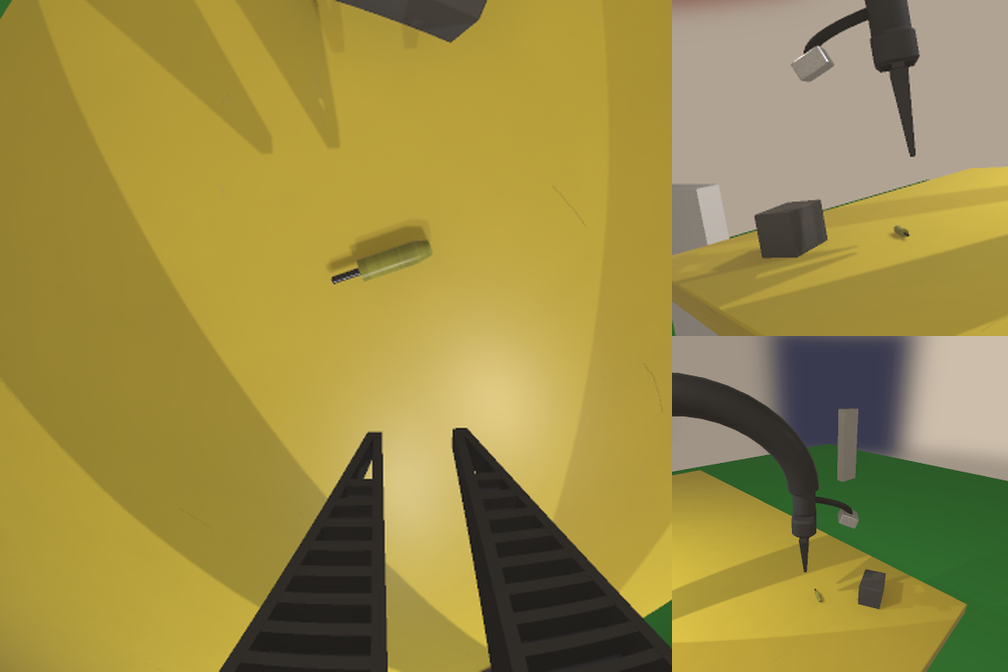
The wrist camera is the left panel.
[request] how far is the plug off the gripper centerline, left or right? [cm]
[reply] Left by 0.7 cm
[request] In the gripper's frame of reference, is the plug up or down from the jaws' axis, and how much?
a. up by 3.1 cm
b. down by 3.1 cm
[reply] a
[request] Tell me the along-axis distance from the gripper's tips to the plug.
a. 8.4 cm
b. 17.2 cm
c. 35.1 cm
d. 4.1 cm
[reply] a
